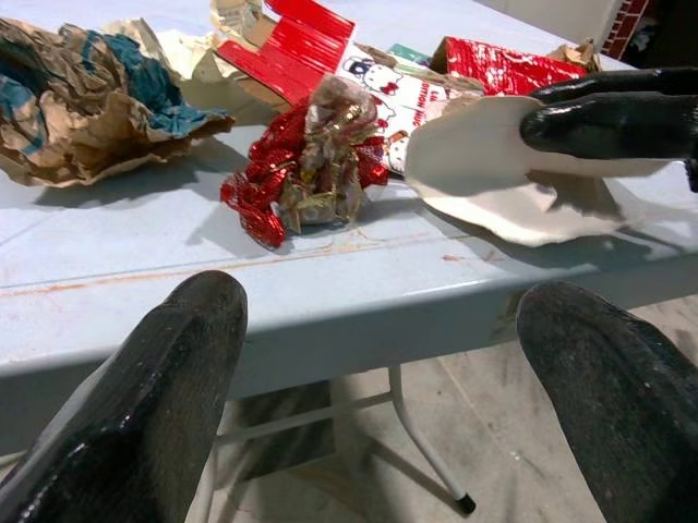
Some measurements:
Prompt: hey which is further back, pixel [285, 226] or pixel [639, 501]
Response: Pixel [285, 226].

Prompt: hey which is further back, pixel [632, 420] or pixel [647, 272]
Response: Pixel [647, 272].

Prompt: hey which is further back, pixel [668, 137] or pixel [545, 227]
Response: Pixel [545, 227].

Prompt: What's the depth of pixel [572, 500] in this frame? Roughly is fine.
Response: 85 centimeters.

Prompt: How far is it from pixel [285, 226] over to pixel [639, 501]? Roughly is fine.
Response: 15 centimeters.

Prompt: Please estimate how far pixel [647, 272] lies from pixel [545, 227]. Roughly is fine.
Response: 6 centimeters.

